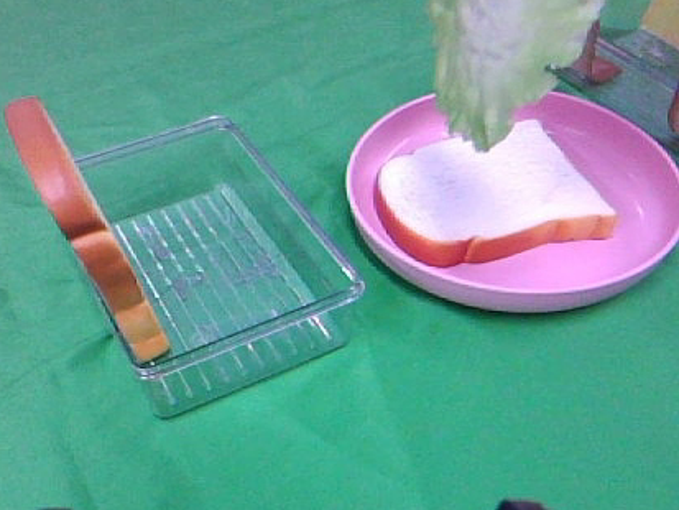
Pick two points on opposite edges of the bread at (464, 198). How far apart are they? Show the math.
Real size ~ 13.3 cm
Edge pixels: (381, 215), (581, 175)
Size in the image = sqrt((581 - 381)**2 + (215 - 175)**2) = 204 px
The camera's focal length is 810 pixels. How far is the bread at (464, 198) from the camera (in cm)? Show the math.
Distance from the camera = focal length * real size / size in the image = 810 * 13.3 / 204 = 52.8 cm
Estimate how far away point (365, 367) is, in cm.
46.2
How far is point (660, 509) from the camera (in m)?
0.397
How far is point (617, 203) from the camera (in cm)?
53.4
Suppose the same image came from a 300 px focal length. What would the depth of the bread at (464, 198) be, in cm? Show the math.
Distance from the camera = focal length * real size / size in the image = 300 * 13.3 / 204 = 19.6 cm
